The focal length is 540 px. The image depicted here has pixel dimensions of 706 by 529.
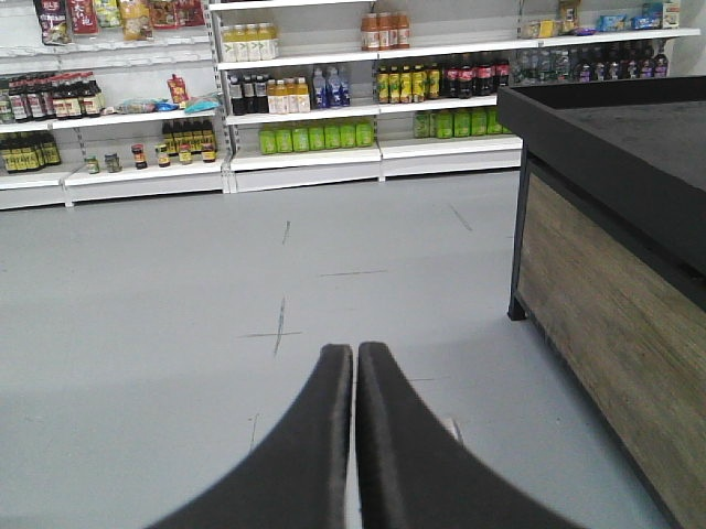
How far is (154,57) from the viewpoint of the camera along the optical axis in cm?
332.2

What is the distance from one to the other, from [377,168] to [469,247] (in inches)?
42.40

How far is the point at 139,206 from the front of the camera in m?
3.149

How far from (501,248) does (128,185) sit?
215.6cm

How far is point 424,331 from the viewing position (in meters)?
1.804

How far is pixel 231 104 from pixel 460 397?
8.186 ft

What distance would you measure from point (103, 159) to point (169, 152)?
488 mm

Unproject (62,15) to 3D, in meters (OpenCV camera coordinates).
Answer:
(-1.628, -1.324, 3.133)

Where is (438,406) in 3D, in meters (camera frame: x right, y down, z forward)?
(0.240, 0.426, 1.474)

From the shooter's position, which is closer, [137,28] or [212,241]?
[212,241]

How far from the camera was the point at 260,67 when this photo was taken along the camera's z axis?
10.722ft

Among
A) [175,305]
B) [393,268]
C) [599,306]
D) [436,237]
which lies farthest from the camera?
[436,237]

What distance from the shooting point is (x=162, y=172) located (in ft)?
10.589

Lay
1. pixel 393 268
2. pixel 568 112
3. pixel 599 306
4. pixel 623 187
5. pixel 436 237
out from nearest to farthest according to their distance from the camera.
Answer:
pixel 623 187 < pixel 599 306 < pixel 568 112 < pixel 393 268 < pixel 436 237

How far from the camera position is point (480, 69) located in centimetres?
321.7

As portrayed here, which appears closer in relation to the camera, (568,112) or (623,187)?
(623,187)

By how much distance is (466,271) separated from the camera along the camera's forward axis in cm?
217.0

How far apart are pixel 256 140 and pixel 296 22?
2.498 ft

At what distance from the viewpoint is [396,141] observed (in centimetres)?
352.0

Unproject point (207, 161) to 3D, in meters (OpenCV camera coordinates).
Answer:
(-0.856, -0.526, 3.318)

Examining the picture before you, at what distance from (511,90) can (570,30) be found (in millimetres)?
2129

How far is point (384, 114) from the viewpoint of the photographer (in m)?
3.509

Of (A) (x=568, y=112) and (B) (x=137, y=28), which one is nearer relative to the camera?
(A) (x=568, y=112)
